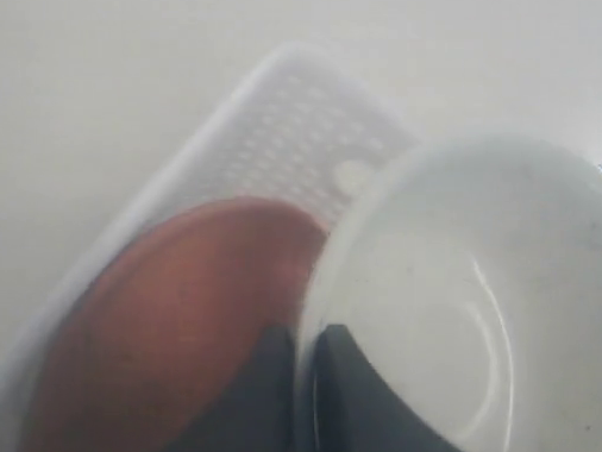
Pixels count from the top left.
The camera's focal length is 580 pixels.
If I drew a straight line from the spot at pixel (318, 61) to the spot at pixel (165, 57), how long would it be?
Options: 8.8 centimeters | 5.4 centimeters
8.8 centimeters
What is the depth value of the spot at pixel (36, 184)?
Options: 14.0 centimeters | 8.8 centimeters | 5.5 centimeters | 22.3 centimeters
22.3 centimeters
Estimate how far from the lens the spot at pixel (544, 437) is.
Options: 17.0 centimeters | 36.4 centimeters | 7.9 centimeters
17.0 centimeters
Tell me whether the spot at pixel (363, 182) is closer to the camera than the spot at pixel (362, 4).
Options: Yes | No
Yes
